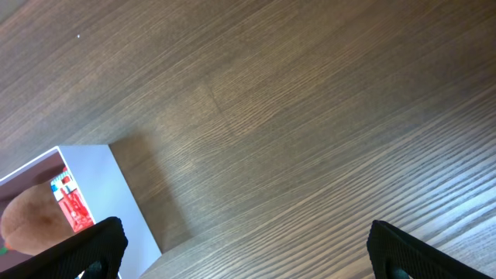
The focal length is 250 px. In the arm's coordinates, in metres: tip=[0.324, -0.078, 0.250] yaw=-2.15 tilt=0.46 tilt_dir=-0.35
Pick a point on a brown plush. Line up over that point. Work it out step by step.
Brown plush: at (35, 227)
Spot straight below the gripper: (267, 166)
Offset right in the picture ≈ -0.294 m
Offset up in the picture ≈ -0.076 m
Picture right, in the arm's axes = (cos(yaw), sin(yaw)) = (cos(-2.15), sin(-2.15)) = (-0.547, -0.837)
Picture up, in the arm's axes = (-sin(yaw), cos(yaw)) = (0.837, -0.547)
Move = offset right × picture right + offset up × picture up = -0.294 × (-0.547, -0.837) + (-0.076) × (0.837, -0.547) = (0.097, 0.288) m
Goal = tip + move = (0.324, -0.078) + (0.097, 0.288) = (0.421, 0.210) m
Length of the move = √(0.097² + 0.288²) = 0.304 m
Lined up to begin with (within 0.02 m)? 0.304 ≥ 0.02, so no
